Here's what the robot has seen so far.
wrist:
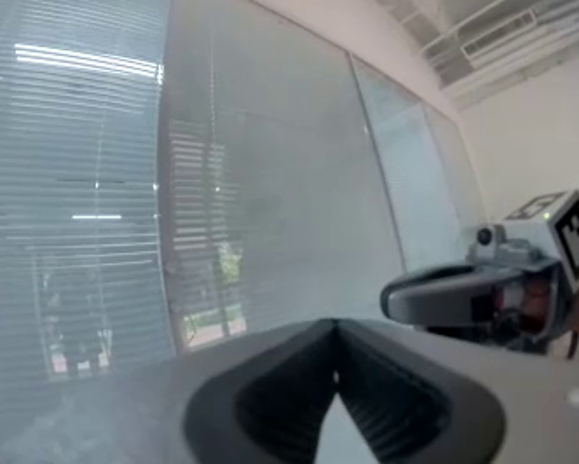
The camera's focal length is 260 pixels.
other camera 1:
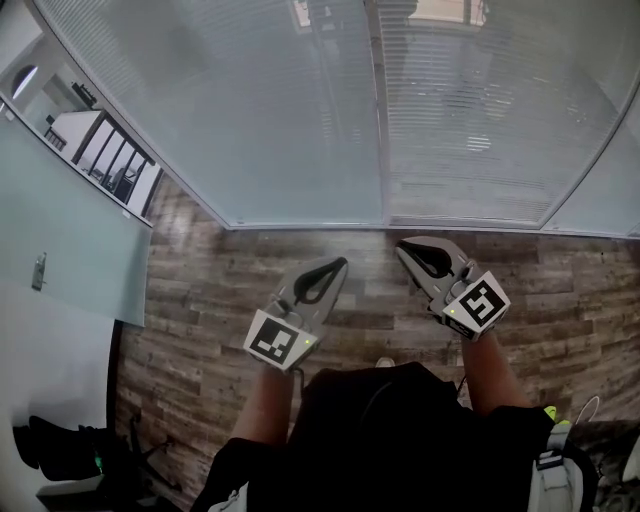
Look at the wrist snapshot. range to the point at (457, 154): 218.0 cm
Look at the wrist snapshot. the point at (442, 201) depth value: 166.0 cm
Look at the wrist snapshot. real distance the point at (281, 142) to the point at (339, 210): 34.5 cm
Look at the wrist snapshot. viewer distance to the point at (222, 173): 76.0 cm
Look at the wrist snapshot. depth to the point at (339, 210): 101.7 cm
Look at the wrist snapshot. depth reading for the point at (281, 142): 91.1 cm
